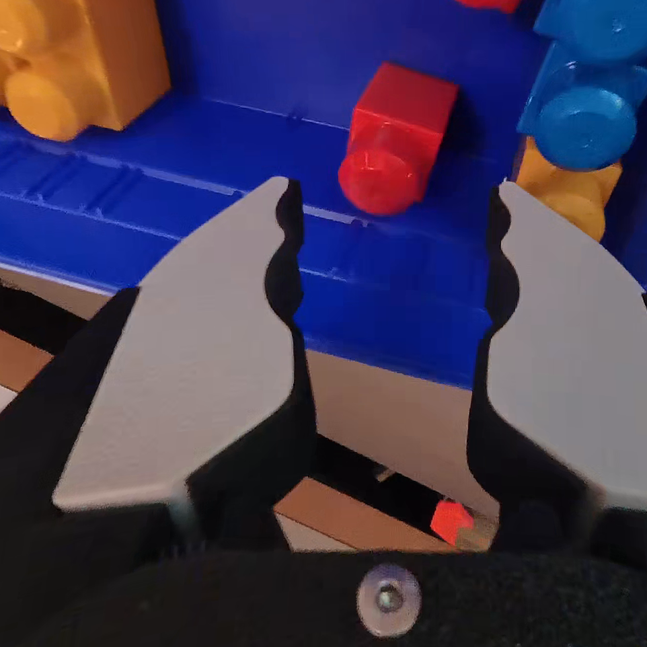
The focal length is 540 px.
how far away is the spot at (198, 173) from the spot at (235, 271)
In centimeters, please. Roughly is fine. 13cm.
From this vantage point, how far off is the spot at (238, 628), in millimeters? 54mm.
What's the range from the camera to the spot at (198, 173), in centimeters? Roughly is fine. 21cm.
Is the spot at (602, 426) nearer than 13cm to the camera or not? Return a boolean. True
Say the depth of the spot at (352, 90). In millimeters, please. 207mm.
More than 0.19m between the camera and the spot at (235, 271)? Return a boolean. False
